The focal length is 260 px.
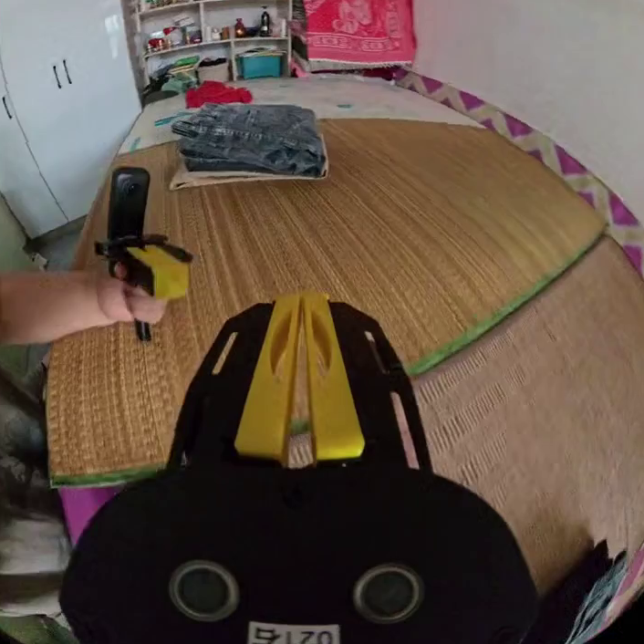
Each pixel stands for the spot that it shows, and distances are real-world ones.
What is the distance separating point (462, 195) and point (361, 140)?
56.7 cm

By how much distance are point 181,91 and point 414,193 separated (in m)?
2.662

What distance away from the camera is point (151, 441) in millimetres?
391

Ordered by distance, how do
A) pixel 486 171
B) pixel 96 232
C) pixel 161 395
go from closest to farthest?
pixel 161 395
pixel 96 232
pixel 486 171

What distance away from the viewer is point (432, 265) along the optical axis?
0.674 meters

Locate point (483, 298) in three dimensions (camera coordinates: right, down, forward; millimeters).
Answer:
(442, -56, 635)

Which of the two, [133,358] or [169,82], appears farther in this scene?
[169,82]

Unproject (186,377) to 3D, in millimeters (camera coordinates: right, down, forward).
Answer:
(-261, 111, 461)

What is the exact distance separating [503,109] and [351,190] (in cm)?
219.8

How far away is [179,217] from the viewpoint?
2.254ft

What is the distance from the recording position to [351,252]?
0.670 metres

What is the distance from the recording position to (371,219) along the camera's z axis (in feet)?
2.464

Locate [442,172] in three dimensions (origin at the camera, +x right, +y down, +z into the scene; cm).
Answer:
(56.1, -66.0, 99.7)

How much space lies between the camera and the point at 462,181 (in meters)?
0.981

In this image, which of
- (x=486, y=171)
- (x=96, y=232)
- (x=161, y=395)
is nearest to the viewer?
(x=161, y=395)

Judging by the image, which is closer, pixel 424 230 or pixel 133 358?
pixel 133 358

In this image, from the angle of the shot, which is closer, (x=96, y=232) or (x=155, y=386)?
(x=155, y=386)

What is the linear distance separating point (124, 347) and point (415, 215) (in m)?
0.904

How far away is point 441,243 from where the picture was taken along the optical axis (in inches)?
28.76

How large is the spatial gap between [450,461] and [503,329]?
1.208 feet

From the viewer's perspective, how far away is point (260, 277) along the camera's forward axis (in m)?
0.599

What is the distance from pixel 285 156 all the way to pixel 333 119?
779 millimetres

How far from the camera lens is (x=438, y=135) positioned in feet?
4.278
